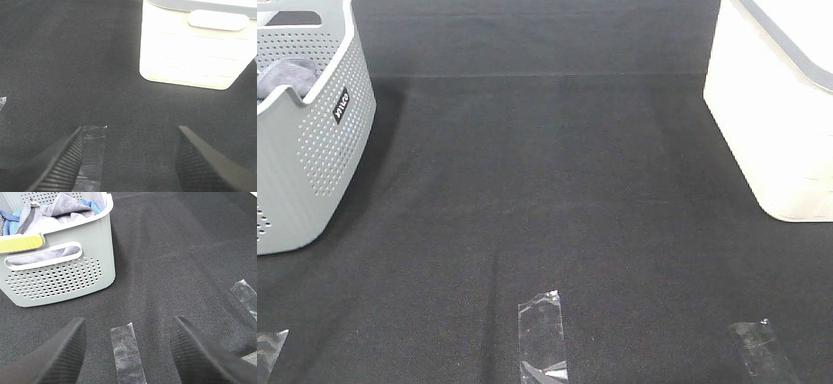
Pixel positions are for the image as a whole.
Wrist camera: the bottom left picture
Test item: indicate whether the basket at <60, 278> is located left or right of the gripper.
Going by the photo, left.
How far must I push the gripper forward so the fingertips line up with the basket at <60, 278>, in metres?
Looks like 0.247 m.
